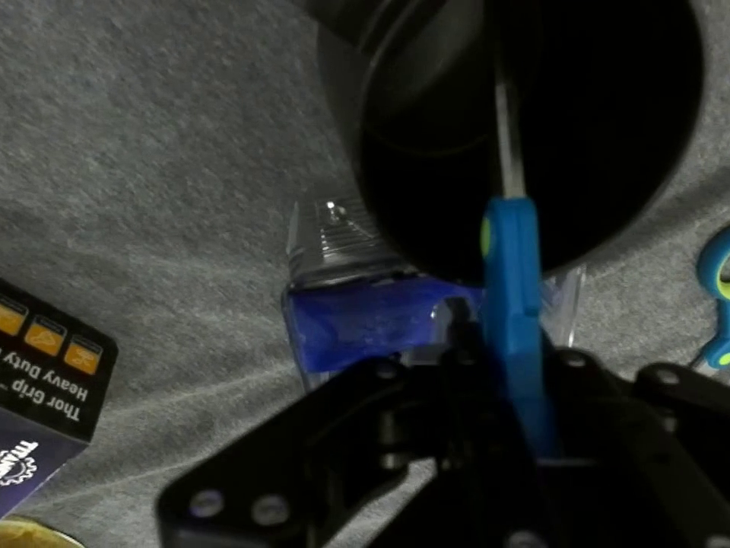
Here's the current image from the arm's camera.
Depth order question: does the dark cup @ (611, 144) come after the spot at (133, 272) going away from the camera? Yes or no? No
